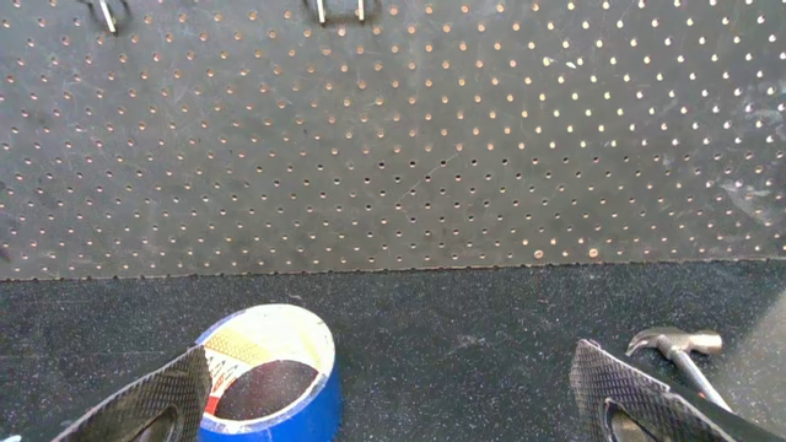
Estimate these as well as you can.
Q: Seen from the wrist camera, should the robot steer its gripper right or left to retreat from the tape roll located at (272, 333)?
A: right
Q: Reading the photo left to right like a line of English text, do you come to the tape roll located at (272, 333) after or before the photo's centre?
A: before
